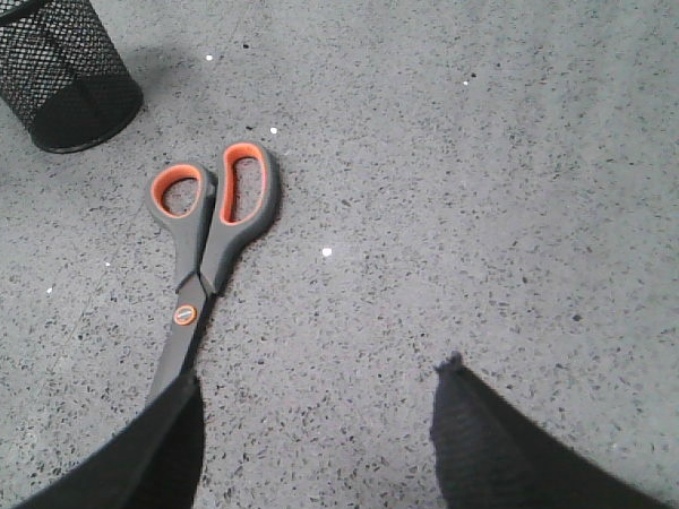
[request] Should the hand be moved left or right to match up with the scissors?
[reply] Left.
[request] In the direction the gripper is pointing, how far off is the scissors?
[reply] 181 millimetres.
